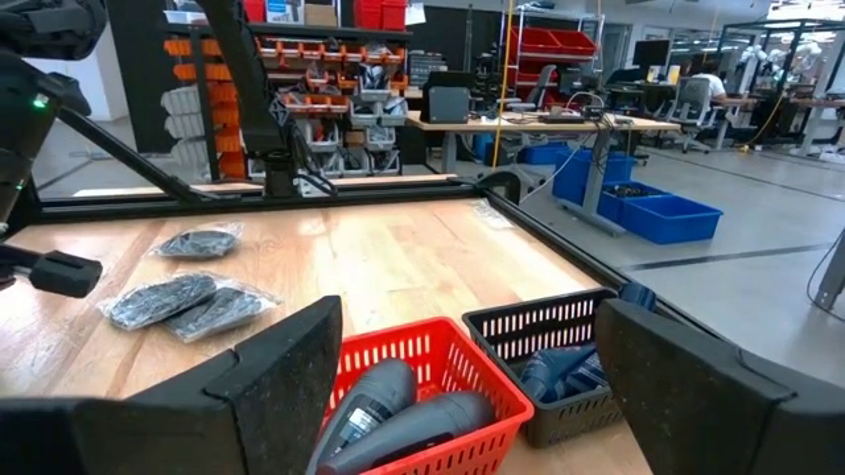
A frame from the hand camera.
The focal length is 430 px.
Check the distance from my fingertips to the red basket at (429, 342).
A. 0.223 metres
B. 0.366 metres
A.
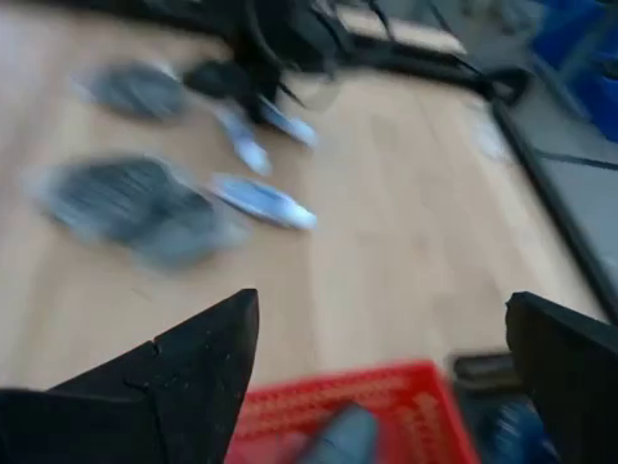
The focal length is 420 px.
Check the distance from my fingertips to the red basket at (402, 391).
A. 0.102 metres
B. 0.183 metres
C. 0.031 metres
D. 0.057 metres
B.
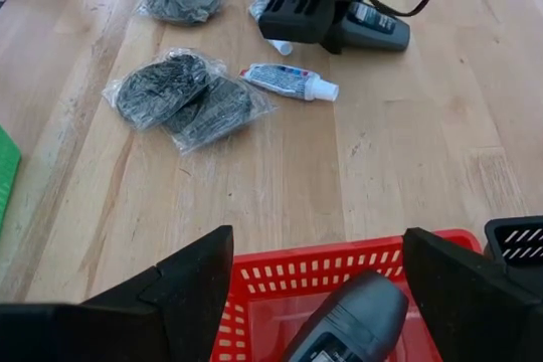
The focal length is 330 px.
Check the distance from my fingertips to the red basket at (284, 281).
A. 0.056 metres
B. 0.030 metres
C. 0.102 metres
C.
